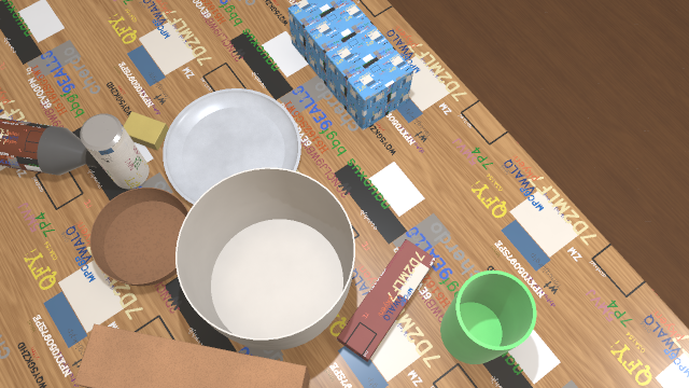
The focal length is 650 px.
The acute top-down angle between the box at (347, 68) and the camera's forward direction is 37°.
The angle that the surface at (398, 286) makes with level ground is 0°.
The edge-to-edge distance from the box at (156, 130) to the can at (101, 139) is 0.02 m.
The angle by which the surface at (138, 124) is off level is 0°.
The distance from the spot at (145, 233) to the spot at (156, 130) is 0.15 m.
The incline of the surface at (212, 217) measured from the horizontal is 87°.
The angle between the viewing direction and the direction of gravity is 22°.
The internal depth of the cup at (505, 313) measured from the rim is 0.14 m.
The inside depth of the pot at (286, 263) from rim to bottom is 0.15 m.
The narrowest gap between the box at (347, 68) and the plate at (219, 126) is 0.08 m.
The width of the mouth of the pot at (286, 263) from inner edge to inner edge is 0.20 m.
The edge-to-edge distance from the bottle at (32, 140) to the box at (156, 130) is 0.04 m.
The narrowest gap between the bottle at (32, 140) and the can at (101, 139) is 0.01 m.
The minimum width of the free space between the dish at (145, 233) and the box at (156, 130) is 0.07 m.
